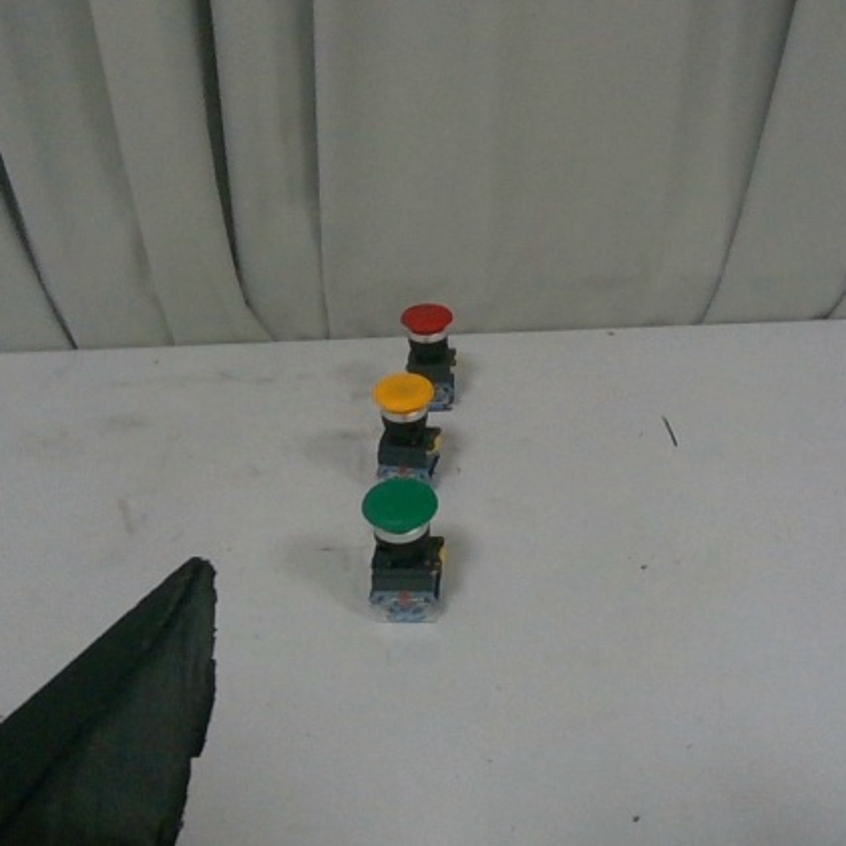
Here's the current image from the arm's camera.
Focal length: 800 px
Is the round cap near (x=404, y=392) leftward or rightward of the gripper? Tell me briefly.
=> Going by the photo, left.
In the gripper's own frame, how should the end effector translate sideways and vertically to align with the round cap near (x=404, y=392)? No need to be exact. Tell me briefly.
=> Move 37 mm to the left and 186 mm down.
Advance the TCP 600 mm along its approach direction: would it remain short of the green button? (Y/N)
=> N
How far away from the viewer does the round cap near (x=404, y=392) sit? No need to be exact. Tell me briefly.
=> Depth: 498 mm.
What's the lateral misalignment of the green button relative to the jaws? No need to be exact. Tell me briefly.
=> Looks like 35 mm to the left.
